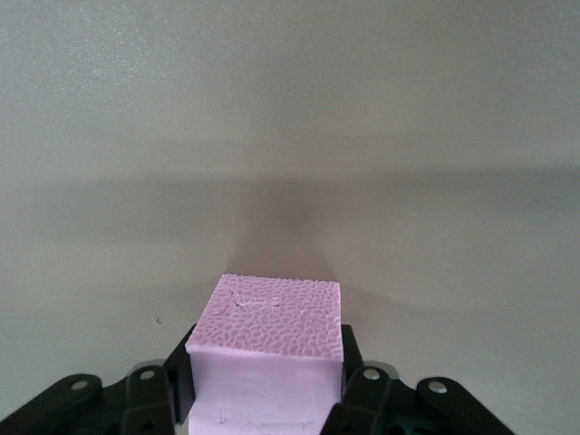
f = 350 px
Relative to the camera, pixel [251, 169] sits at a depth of 16.3 cm.
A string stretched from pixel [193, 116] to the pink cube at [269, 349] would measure 10.5 cm.
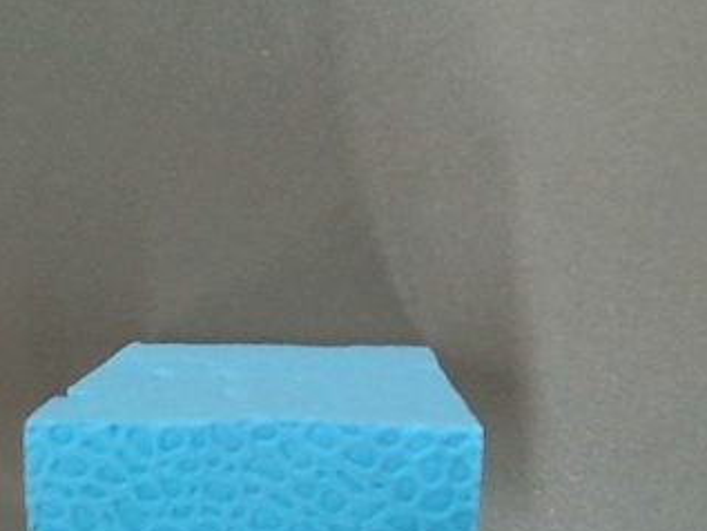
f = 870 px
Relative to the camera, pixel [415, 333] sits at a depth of 17.3 cm.
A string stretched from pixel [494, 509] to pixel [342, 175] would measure 7.3 cm.
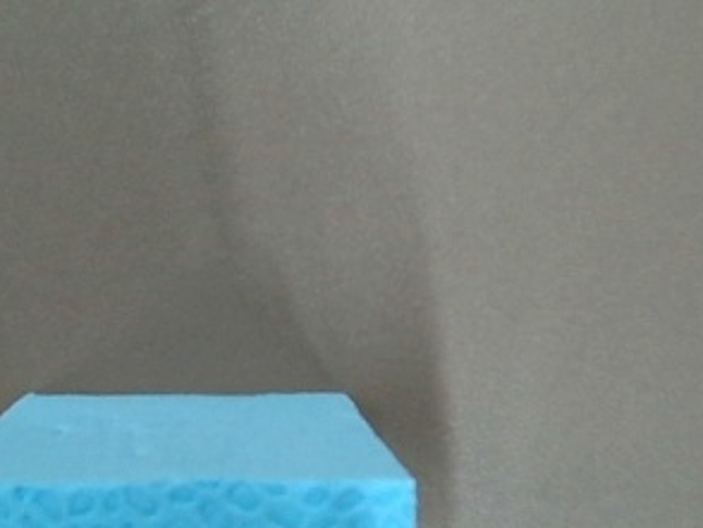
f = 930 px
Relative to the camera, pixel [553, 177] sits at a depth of 17.5 cm.
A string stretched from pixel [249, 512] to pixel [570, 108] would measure 10.2 cm.
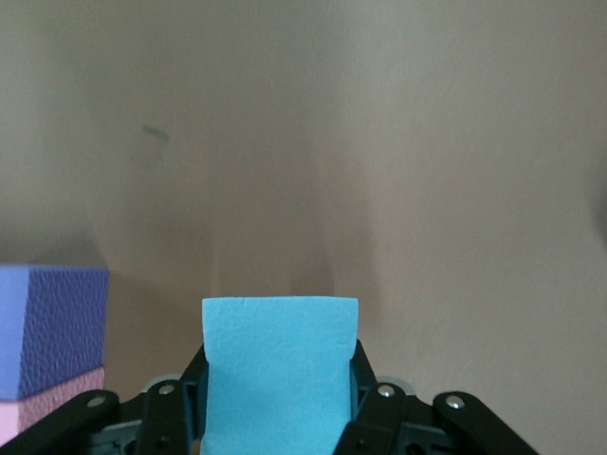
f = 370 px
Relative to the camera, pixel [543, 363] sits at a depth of 19.6 cm.
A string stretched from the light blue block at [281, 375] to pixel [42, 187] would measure 21.0 cm.
